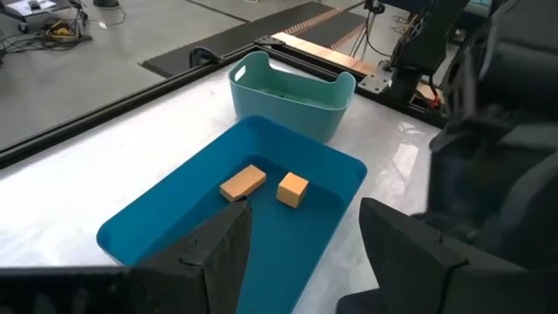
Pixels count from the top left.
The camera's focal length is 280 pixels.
The fingertips would draw level with the tan block at (x=248, y=179) after a forward move of 10.2 inches.
Relative to the gripper, the tan block at (x=248, y=179) is on the left.
